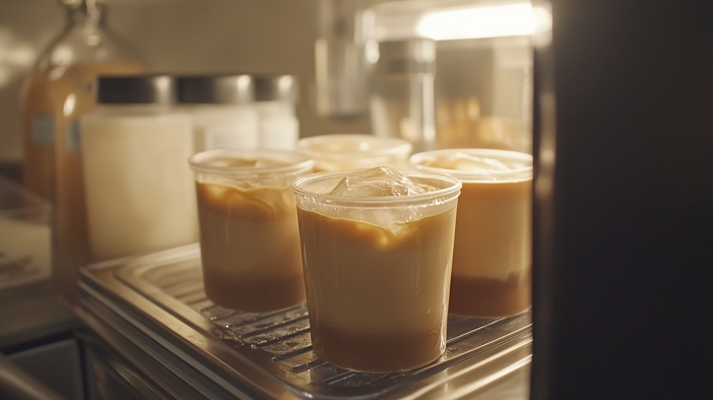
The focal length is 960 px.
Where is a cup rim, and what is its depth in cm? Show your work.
Pixel: (376, 199)
Edge pixels: (292, 187), (460, 189)
Size in the image = √((460 − 292)² + (189 − 187)²) = 168 px
Real size ≈ 9.5 cm
Depth = focal length × real size / size in the image = 960 × 9.5 / 168 = 54.3 cm
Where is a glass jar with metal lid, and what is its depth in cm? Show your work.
Pixel: (137, 168)
Edge pixels: (134, 76), (140, 252)
Size in the image = √((140 − 134)² + (252 − 76)²) = 176 px
Real size ≈ 14.0 cm
Depth = focal length × real size / size in the image = 960 × 14.0 / 176 = 76.4 cm
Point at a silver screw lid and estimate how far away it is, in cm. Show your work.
Pixel: (136, 89)
Edge pixels: (96, 89), (175, 89)
Size in the image = 175 − 96 = 79 px
Real size ≈ 6.1 cm
Depth = focal length × real size / size in the image = 960 × 6.1 / 79 = 74.1 cm
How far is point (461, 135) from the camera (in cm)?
80.4
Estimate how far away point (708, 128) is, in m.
0.466
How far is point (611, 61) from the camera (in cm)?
45.8
